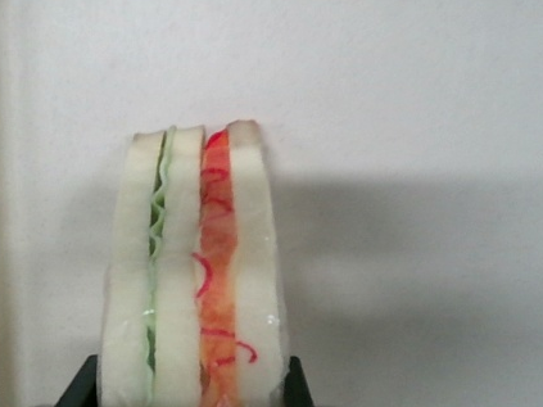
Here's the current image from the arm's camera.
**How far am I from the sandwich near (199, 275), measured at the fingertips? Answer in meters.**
0.046m away.

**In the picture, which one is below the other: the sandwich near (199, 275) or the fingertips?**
The fingertips appear below the sandwich near (199, 275) in the picture.

